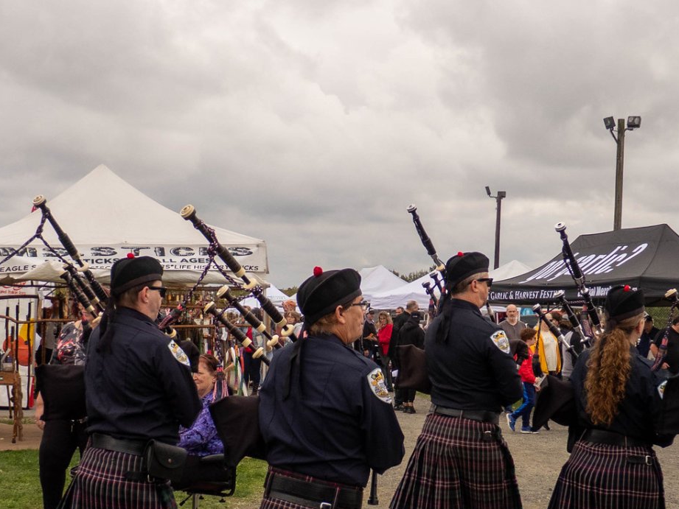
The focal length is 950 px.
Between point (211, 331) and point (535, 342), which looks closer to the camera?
point (211, 331)

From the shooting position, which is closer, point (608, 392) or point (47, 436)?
point (608, 392)

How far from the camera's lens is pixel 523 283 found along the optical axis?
50.5 feet

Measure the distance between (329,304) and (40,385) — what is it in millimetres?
2583

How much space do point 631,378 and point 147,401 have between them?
6.63ft

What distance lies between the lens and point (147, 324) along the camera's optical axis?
368 cm

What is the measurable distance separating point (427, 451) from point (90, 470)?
68.3 inches

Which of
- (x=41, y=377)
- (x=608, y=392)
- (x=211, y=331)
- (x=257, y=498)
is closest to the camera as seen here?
(x=608, y=392)

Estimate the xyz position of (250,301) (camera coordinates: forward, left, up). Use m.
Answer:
(14.81, 1.39, -0.74)

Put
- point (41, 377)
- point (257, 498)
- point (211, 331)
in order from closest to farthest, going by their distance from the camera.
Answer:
point (41, 377) → point (257, 498) → point (211, 331)

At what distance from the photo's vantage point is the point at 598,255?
50.2ft

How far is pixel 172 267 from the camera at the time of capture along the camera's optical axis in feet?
31.4

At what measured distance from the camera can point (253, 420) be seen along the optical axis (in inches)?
130

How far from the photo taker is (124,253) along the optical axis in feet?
30.9

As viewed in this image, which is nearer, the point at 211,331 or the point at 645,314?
the point at 645,314

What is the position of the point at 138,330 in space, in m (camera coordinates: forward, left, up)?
(3.63, 0.78, -0.29)

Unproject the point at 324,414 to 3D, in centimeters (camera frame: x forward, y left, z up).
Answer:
(301, 5, -51)

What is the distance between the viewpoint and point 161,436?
3.61 m

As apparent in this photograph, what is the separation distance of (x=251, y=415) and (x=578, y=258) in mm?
13584

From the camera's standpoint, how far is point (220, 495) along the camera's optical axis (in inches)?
161

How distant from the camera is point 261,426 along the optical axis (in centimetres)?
316

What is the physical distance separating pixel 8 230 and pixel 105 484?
6.28m

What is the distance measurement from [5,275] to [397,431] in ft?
21.1
